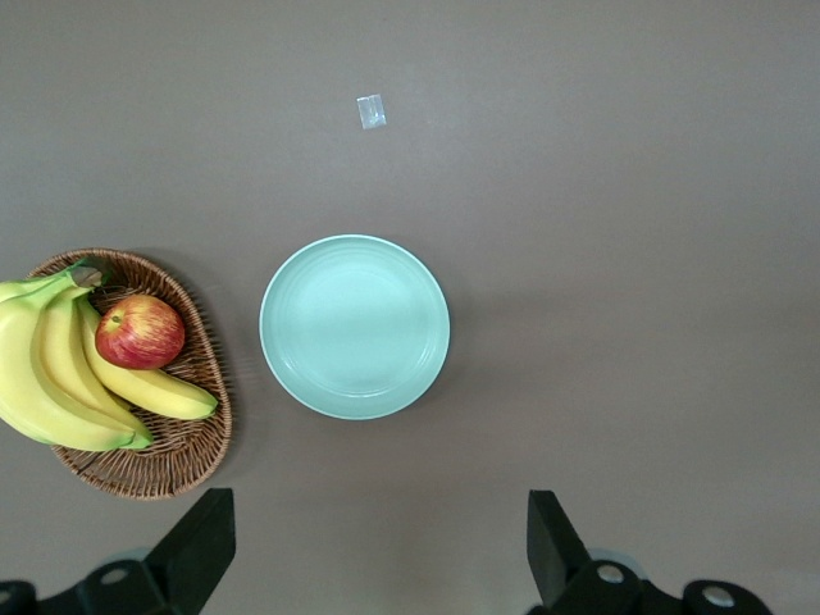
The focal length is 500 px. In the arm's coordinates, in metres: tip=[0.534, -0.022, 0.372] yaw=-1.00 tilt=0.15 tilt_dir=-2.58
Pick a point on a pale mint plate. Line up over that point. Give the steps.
Pale mint plate: pixel (354, 319)
Where the gripper would land: (404, 289)
Error right in the image ≈ -0.054 m
Error up in the image ≈ -0.033 m
Image right, in the arm's axes = (cos(yaw), sin(yaw)) = (cos(-1.00), sin(-1.00)) = (0.540, -0.841)
Image up, in the arm's axes = (-sin(yaw), cos(yaw)) = (0.841, 0.540)
Move = error right · image right + error up · image up = -0.054 · (0.540, -0.841) + (-0.033) · (0.841, 0.540) = (-0.057, 0.028) m
Goal = tip + move = (0.534, -0.022) + (-0.057, 0.028) = (0.477, 0.006) m
Distance to move = √((-0.057)² + 0.028²) = 0.064 m
Lined up before moving (within 0.02 m)? 0.064 ≥ 0.02, so no
